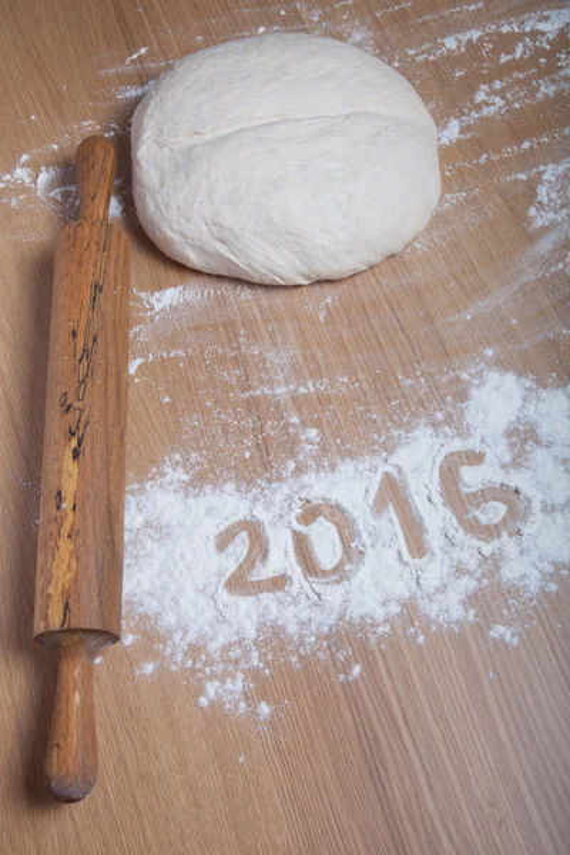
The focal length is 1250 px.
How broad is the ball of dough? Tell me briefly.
roughly 20.9 cm
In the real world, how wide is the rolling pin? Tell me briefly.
Around 4.6 cm, I'd say.
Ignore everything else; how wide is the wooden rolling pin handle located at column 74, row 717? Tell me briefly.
2.5 cm or so.
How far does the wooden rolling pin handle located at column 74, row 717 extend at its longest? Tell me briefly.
About 10.1 cm.
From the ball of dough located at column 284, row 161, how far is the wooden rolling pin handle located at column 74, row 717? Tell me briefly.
Best guess: 38.6 cm.
